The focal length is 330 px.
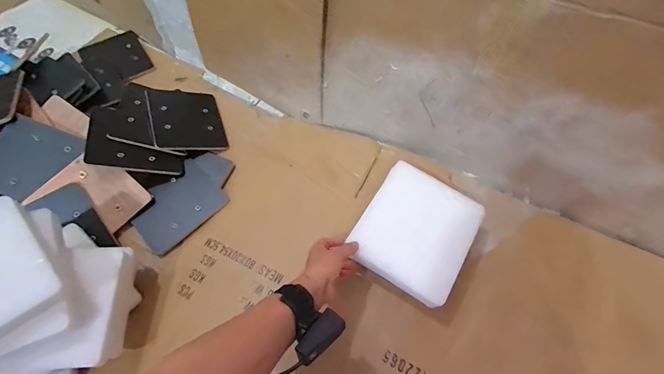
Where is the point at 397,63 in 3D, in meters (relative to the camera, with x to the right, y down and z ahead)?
(0.118, -0.223, 0.596)

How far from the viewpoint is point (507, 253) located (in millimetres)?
624

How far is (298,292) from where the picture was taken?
0.44 metres

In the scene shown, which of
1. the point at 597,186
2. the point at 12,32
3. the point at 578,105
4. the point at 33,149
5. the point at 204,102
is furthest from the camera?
the point at 12,32

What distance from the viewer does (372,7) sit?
54.5 centimetres

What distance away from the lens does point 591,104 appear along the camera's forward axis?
48.1cm

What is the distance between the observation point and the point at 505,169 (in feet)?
2.16

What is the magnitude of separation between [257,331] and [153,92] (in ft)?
2.45

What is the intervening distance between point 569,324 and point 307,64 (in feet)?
2.29

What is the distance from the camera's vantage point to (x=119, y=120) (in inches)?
29.26

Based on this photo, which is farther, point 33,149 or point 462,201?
point 33,149

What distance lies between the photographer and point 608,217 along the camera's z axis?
634 millimetres

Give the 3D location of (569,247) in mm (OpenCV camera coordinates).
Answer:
(454, 117, 631)

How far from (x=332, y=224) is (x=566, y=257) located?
451mm

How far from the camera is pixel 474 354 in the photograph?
560mm

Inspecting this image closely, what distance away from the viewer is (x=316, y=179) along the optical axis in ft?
2.51

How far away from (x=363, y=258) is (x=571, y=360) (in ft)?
1.28

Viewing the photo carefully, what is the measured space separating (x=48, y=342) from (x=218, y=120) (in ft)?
1.93

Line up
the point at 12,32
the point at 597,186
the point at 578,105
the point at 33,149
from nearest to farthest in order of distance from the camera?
the point at 578,105, the point at 597,186, the point at 33,149, the point at 12,32

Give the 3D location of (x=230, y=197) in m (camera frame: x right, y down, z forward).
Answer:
(-0.239, 0.026, 0.775)

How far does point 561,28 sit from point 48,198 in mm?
962

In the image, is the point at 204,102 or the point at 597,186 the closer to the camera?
the point at 597,186

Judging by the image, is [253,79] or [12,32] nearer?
[253,79]
